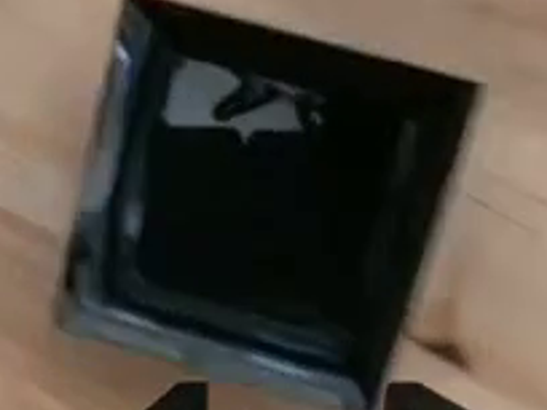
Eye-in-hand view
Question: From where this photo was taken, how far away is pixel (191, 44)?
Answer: 160 mm

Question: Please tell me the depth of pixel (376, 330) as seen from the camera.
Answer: 167 mm

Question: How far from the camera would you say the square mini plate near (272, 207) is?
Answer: 166 mm

